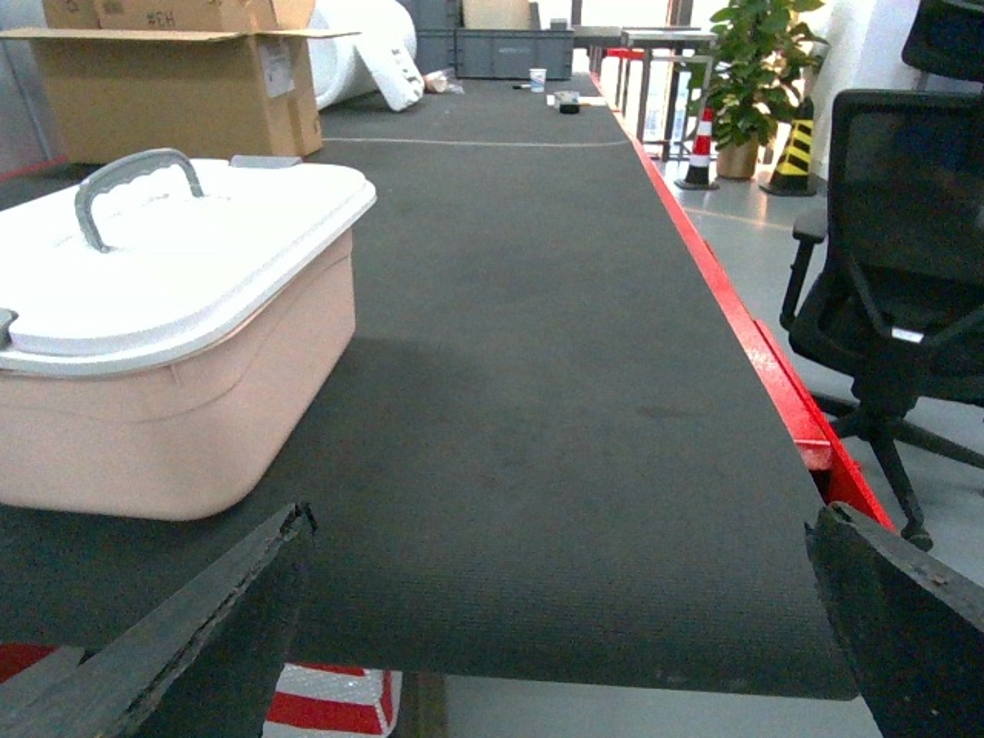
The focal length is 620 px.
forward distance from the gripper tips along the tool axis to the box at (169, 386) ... 7.8 inches.
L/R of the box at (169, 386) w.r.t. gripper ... Left.
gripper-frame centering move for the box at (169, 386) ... Left by 7.3 inches and down by 3.7 inches.
